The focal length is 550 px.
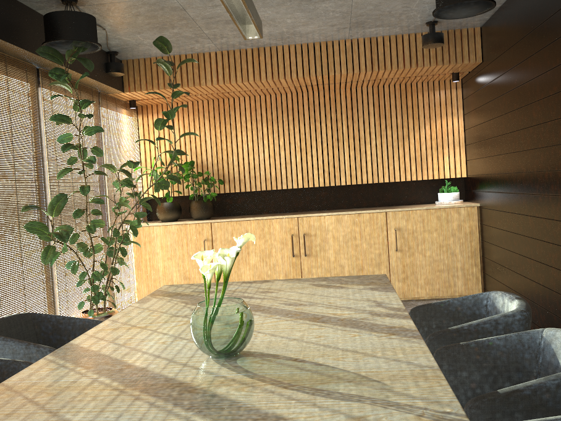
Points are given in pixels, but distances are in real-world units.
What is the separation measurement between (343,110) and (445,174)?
1.76 m

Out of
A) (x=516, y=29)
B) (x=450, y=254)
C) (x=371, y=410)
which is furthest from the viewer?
(x=450, y=254)

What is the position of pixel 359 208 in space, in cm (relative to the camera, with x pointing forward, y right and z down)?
(825, 119, -3)

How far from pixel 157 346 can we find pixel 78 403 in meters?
0.70

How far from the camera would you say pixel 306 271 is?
25.2ft

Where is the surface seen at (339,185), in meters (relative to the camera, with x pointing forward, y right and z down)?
(8.38, 0.90, -0.38)

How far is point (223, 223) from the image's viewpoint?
7765 millimetres

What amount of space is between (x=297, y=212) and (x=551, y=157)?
399cm

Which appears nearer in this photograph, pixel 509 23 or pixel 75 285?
pixel 509 23

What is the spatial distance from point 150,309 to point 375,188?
5.34 metres

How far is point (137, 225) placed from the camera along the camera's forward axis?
20.8ft

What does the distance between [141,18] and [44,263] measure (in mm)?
2643

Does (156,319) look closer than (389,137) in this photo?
Yes

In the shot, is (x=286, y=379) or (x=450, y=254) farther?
(x=450, y=254)

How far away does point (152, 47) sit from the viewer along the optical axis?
6.75 metres

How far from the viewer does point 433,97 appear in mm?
7985

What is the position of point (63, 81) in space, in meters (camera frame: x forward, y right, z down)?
(5.10, -2.03, -1.20)

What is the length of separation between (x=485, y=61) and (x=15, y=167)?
17.8ft

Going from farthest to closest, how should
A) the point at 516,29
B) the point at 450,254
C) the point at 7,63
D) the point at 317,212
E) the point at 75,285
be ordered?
1. the point at 317,212
2. the point at 450,254
3. the point at 75,285
4. the point at 516,29
5. the point at 7,63

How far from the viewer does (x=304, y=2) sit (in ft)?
17.9

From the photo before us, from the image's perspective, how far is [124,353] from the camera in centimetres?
263

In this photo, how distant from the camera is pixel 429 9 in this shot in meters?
5.94

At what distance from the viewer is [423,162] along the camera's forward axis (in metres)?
8.04
